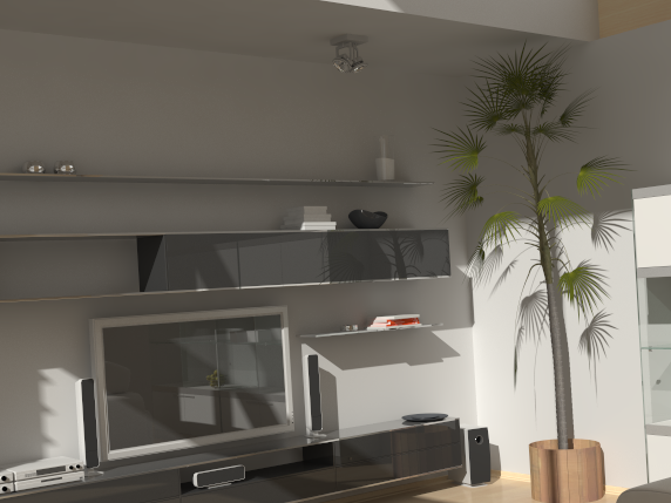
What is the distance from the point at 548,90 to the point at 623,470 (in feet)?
7.46

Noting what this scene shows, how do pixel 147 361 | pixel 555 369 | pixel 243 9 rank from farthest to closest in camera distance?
pixel 555 369, pixel 147 361, pixel 243 9

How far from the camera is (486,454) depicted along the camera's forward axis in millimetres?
6625

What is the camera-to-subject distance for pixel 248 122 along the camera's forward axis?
19.8ft

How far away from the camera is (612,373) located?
619 centimetres

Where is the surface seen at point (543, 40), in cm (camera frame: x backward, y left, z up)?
(-618, -122, 123)

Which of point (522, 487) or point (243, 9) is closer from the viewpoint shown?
point (243, 9)

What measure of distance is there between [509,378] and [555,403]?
40 cm

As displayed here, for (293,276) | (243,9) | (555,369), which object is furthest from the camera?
(555,369)

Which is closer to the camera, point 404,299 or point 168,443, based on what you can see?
point 168,443

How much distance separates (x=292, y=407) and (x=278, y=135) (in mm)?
1601

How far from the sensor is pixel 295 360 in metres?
6.14

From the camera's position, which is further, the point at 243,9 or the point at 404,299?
the point at 404,299

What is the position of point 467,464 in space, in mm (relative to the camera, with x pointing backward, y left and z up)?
(-6609, -842, -1364)

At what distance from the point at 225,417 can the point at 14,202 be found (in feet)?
5.34

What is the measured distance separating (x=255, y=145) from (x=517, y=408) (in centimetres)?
244

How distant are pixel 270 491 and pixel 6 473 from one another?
58.1 inches

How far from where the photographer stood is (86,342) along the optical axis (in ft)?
17.5

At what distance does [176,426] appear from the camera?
5.52 m

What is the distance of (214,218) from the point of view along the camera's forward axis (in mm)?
5855

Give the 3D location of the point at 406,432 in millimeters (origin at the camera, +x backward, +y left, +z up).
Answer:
(-6254, -428, -1092)

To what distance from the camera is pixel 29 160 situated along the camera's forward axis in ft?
17.1

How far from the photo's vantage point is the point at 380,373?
6.55 m
